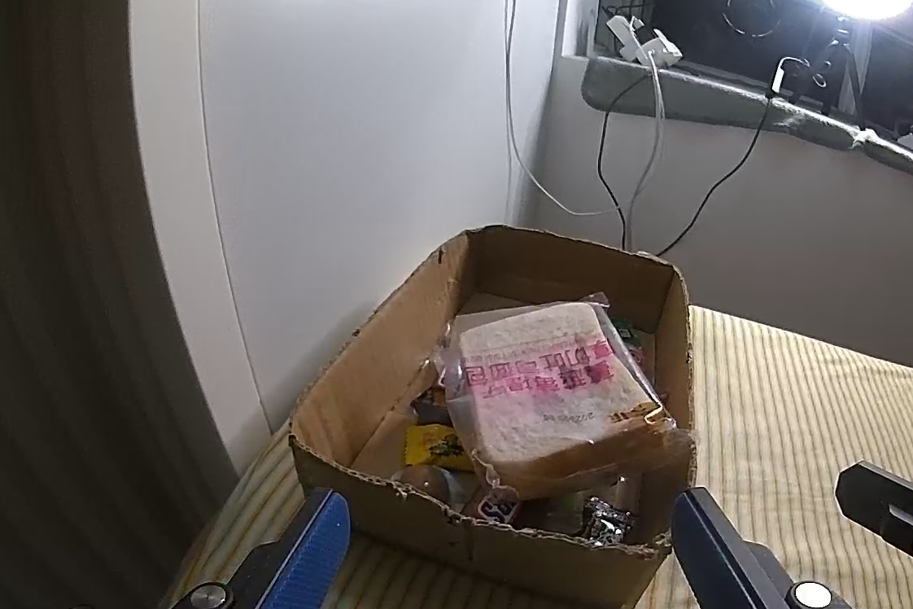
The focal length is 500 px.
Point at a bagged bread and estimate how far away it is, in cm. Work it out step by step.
Location: (553, 409)
Endpoints: (453, 421), (640, 369)
Span in the image = sqrt((640 - 453)^2 + (421 - 369)^2) = 194 px
True span ≈ 9.2 cm
Distance from the camera = focal length * true span / span in the image = 500 * 9.2 / 194 = 23.7 cm
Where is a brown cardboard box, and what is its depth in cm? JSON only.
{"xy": [346, 423], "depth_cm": 24.9}
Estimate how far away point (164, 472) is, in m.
0.238
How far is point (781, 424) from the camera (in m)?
0.321
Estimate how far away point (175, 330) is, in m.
0.181
